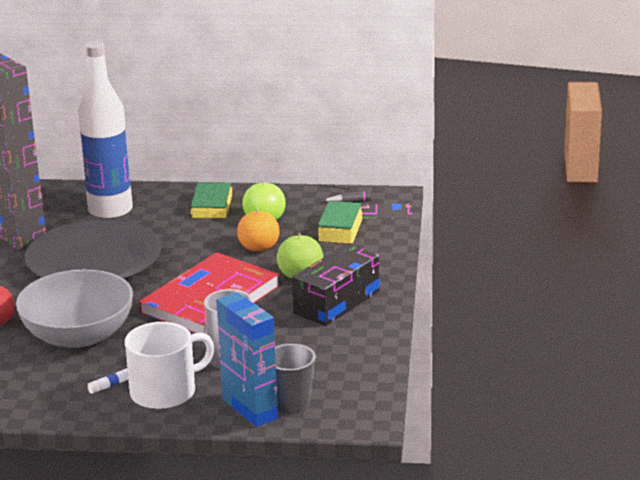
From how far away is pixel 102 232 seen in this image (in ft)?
8.986

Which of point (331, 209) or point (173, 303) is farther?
point (331, 209)

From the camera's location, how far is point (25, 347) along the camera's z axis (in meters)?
2.449

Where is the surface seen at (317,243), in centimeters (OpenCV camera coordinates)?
(-0.4, 0.6, 259.8)

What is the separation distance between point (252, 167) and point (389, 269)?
603 mm

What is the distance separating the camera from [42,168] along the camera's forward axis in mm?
3194

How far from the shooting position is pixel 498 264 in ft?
13.726

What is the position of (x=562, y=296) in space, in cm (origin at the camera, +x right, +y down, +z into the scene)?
(59.4, 13.9, 403.4)

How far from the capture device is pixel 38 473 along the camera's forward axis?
3.442 meters

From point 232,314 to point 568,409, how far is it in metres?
1.566

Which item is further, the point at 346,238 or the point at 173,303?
the point at 346,238

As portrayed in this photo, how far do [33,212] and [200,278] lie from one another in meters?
0.329

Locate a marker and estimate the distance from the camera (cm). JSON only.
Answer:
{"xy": [351, 197], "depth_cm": 283.0}

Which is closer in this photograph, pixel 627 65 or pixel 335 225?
pixel 335 225

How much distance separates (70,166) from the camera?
318.6cm

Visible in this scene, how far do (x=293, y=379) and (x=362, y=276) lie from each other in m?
0.324

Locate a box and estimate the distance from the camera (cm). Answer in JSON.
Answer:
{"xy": [247, 358], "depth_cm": 221.1}

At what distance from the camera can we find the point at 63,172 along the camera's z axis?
125.74 inches

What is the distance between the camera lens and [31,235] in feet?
8.924
